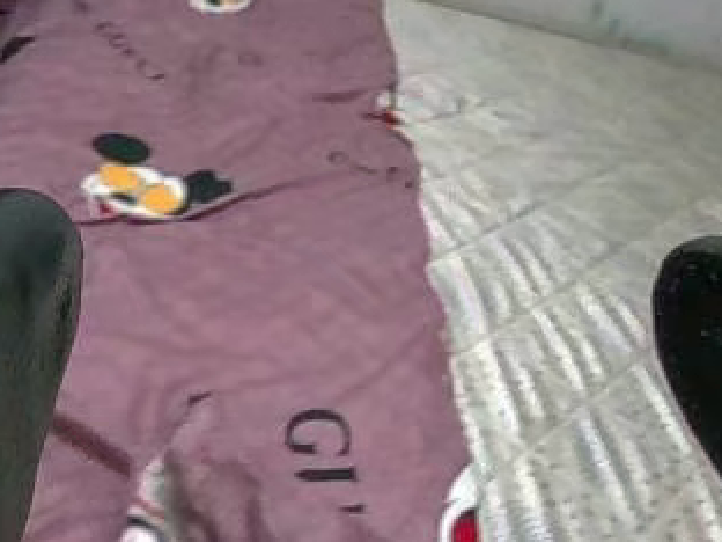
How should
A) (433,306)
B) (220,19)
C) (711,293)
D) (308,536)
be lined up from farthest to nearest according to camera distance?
(220,19) → (433,306) → (308,536) → (711,293)

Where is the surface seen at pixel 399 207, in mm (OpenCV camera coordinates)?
(35, -60, 882)

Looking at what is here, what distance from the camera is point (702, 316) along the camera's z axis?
9.5 cm

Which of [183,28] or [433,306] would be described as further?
[183,28]

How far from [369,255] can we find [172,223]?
0.541ft

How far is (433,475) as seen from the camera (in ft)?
1.967

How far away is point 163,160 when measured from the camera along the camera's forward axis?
83.1 centimetres

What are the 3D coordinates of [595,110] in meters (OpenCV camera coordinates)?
(0.322, -0.222, 1.297)

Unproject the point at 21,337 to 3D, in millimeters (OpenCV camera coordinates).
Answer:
(-30, 6, 82)

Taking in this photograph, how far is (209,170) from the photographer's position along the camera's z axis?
0.838 meters

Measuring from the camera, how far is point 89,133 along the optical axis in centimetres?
83.3

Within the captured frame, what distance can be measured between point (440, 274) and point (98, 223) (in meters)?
0.296

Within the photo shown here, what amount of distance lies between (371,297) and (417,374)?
0.291ft

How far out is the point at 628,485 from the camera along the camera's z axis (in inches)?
26.73

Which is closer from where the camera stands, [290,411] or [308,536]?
[308,536]

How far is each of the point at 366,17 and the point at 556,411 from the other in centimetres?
70.3

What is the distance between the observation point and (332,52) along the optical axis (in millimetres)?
1115

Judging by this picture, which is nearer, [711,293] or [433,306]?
[711,293]

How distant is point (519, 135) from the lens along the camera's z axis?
115.0 cm

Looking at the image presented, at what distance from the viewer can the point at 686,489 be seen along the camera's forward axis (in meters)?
0.693

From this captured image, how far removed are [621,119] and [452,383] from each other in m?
0.729

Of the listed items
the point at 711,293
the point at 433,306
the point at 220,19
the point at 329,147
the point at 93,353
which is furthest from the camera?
the point at 220,19

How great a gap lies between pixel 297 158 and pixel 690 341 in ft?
2.651
